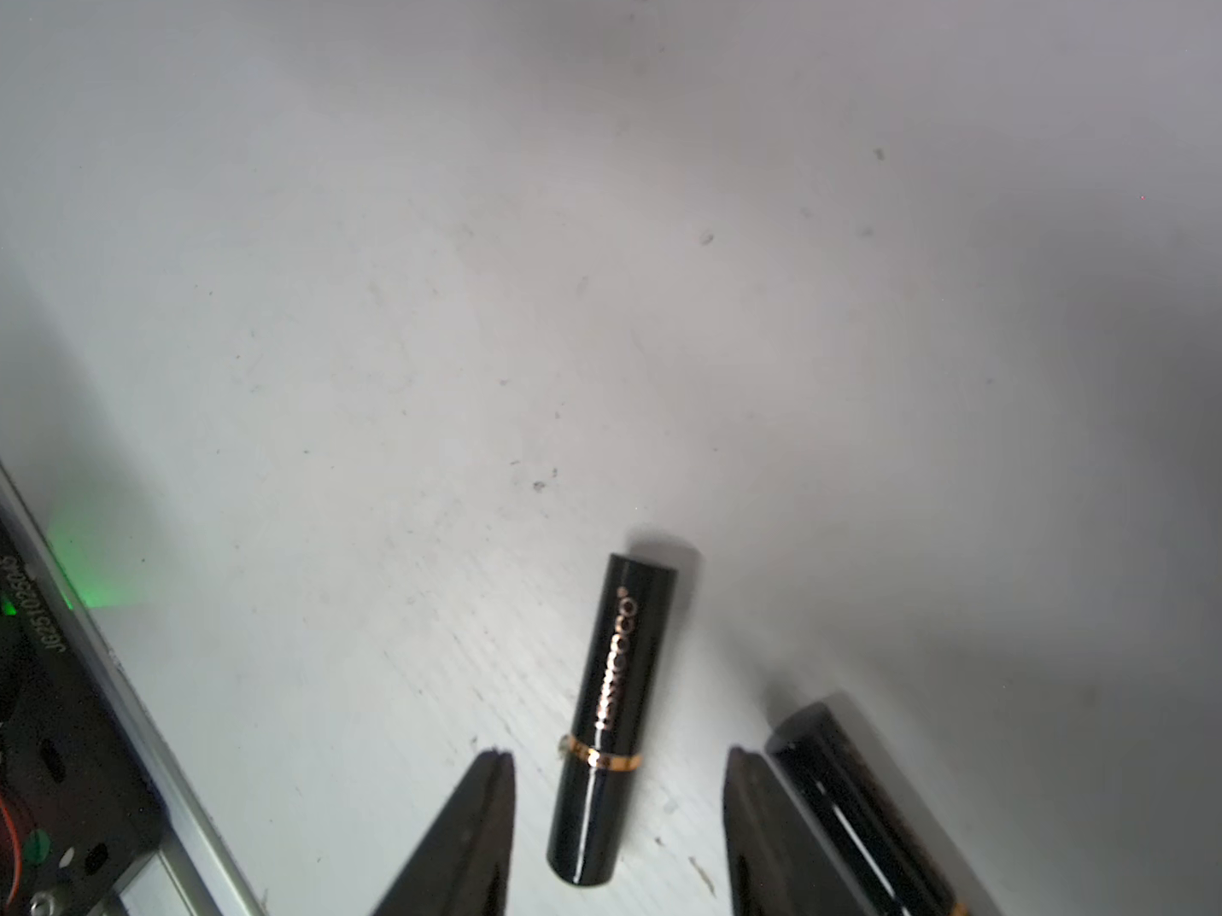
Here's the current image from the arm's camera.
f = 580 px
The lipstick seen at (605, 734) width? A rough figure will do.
2 centimetres
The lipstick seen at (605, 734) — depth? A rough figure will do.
15 centimetres
